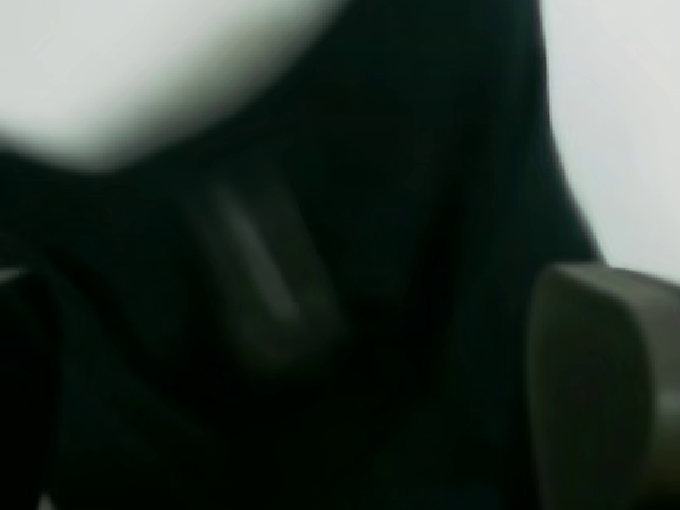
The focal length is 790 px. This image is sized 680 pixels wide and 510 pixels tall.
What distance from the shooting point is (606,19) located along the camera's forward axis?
166 millimetres

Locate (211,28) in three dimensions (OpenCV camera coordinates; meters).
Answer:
(-0.030, -0.052, 0.194)

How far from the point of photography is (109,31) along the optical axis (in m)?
0.21

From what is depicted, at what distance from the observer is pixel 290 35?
0.577 ft

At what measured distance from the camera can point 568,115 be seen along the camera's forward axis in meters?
0.17

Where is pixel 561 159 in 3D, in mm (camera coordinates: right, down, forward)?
(44, -18, 163)

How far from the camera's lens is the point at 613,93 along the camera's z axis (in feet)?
0.54

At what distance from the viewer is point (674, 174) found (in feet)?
0.53

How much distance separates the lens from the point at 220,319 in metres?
0.14

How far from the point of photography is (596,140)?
0.546 feet

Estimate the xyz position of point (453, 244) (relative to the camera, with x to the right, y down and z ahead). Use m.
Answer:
(0.020, -0.001, 0.142)

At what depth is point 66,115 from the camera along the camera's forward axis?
0.21m
